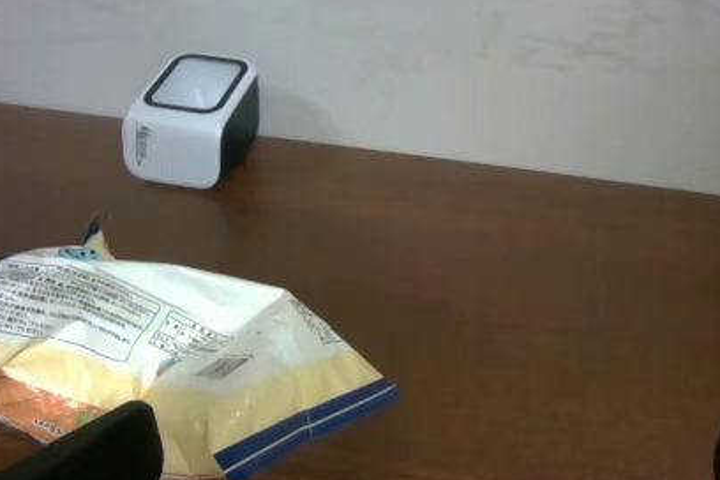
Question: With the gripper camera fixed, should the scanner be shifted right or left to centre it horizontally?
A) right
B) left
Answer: A

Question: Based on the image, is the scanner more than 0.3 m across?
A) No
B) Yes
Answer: A

